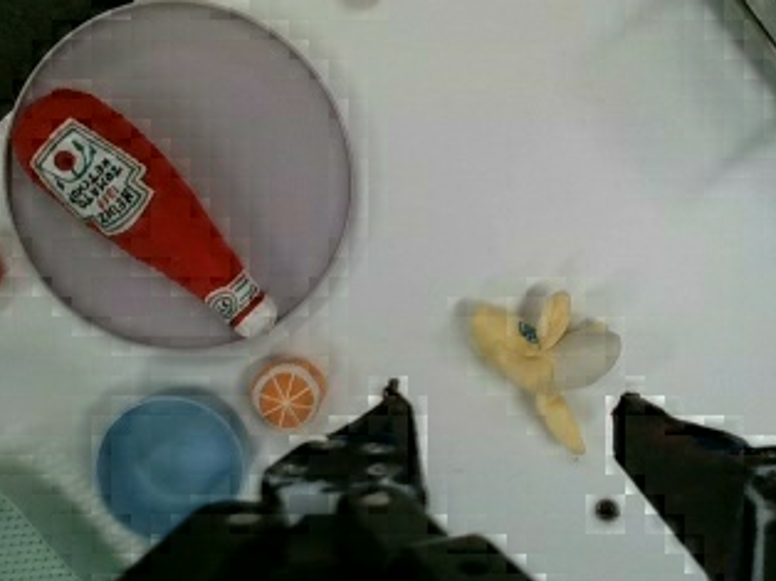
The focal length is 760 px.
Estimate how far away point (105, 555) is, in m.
0.563
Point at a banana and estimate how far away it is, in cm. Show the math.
Pixel: (539, 354)
Opposite edges: (516, 385), (587, 320)
Size in pixels = sqrt((587 - 516)**2 + (385 - 320)**2) = 96 px
Actual size ~ 7.4 cm
Depth = focal length * actual size / size in pixels = 760 * 7.4 / 96 = 58.6 cm
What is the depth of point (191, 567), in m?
0.093
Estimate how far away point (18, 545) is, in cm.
55.0
